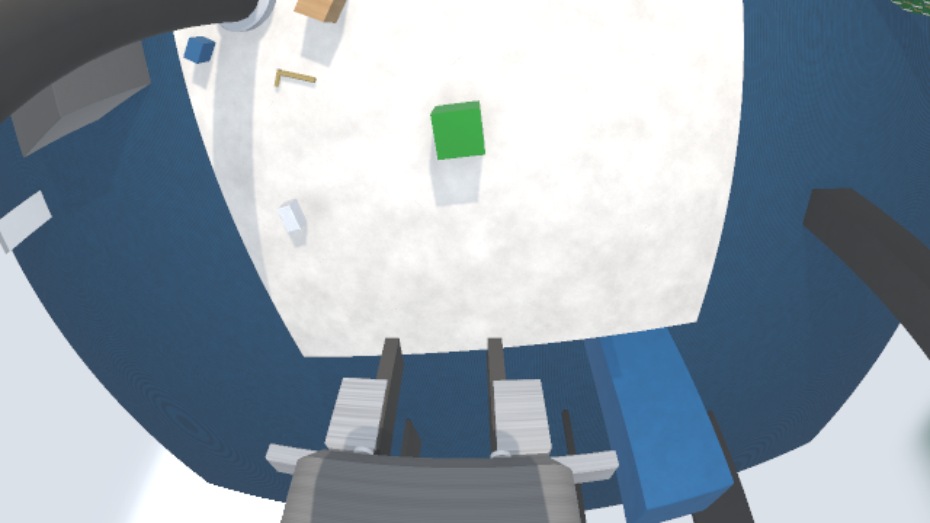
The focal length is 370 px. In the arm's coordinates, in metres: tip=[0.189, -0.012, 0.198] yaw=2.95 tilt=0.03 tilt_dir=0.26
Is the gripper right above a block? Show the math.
Block: at (458, 130)
Spot straight below the gripper: (465, 138)
Offset right in the picture ≈ -0.008 m
Offset up in the picture ≈ 0.010 m
Picture right, in the arm's axes = (cos(yaw), sin(yaw)) = (cos(2.95), sin(2.95)) = (-0.982, 0.190)
Picture up, in the arm's axes = (-sin(yaw), cos(yaw)) = (-0.190, -0.982)
Move = offset right · picture right + offset up · picture up = -0.008 · (-0.982, 0.190) + 0.010 · (-0.190, -0.982) = (0.006, -0.011) m
New position = tip + move = (0.189, -0.012) + (0.006, -0.011) = (0.195, -0.023) m
Distance to move = √(0.006² + (-0.011)²) = 0.013 m
Lined up (within 0.02 m)? 0.013 < 0.02, so yes
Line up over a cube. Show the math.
Cube: at (321, 9)
Spot straight below the gripper: (465, 138)
Offset right in the picture ≈ -0.150 m
Offset up in the picture ≈ 0.155 m
Picture right, in the arm's axes = (cos(yaw), sin(yaw)) = (cos(2.95), sin(2.95)) = (-0.982, 0.190)
Picture up, in the arm's axes = (-sin(yaw), cos(yaw)) = (-0.190, -0.982)
Move = offset right · picture right + offset up · picture up = -0.150 · (-0.982, 0.190) + 0.155 · (-0.190, -0.982) = (0.118, -0.181) m
New position = tip + move = (0.189, -0.012) + (0.118, -0.181) = (0.307, -0.193) m
Distance to move = √(0.118² + (-0.181)²) = 0.216 m
Lined up to begin with (within 0.02 m)? 0.216 ≥ 0.02, so no
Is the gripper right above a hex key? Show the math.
Hex key: at (292, 76)
Spot straight below the gripper: (465, 138)
Offset right in the picture ≈ -0.212 m
Offset up in the picture ≈ 0.083 m
Picture right, in the arm's axes = (cos(yaw), sin(yaw)) = (cos(2.95), sin(2.95)) = (-0.982, 0.190)
Picture up, in the arm's axes = (-sin(yaw), cos(yaw)) = (-0.190, -0.982)
Move = offset right · picture right + offset up · picture up = -0.212 · (-0.982, 0.190) + 0.083 · (-0.190, -0.982) = (0.192, -0.122) m
New position = tip + move = (0.189, -0.012) + (0.192, -0.122) = (0.381, -0.134) m
Distance to move = √(0.192² + (-0.122)²) = 0.227 m
Lined up (within 0.02 m)? 0.227 ≥ 0.02, so no
